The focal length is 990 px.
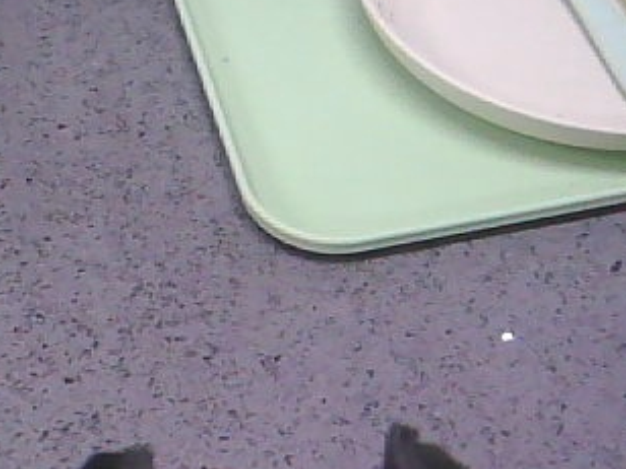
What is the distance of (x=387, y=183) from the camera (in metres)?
0.375

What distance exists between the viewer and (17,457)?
11.51 inches

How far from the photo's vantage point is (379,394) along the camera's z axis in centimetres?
31.6

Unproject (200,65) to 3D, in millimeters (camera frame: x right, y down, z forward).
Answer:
(-45, -66, 394)

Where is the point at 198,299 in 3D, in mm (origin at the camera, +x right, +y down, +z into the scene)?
(-39, 22, 336)

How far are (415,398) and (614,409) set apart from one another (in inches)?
2.48

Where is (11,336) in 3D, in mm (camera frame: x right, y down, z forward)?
(-99, 33, 321)

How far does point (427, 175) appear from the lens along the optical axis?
37.9cm

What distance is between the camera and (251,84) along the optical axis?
0.407m

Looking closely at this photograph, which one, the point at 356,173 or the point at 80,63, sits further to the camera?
the point at 80,63

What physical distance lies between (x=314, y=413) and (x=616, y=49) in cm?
20.9

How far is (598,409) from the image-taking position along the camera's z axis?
0.319 m

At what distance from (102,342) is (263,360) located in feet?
0.174

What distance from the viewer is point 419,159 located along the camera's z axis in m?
0.385

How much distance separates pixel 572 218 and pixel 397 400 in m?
0.107

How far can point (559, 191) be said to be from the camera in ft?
1.237

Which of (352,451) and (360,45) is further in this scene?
(360,45)

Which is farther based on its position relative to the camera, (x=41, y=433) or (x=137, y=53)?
(x=137, y=53)

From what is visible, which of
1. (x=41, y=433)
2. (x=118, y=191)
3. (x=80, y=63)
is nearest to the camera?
(x=41, y=433)

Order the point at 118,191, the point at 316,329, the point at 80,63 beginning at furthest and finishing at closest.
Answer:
1. the point at 80,63
2. the point at 118,191
3. the point at 316,329

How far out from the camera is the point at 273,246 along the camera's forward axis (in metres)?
0.354

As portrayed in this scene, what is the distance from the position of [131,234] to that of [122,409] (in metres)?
0.072

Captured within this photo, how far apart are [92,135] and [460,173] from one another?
0.142 metres
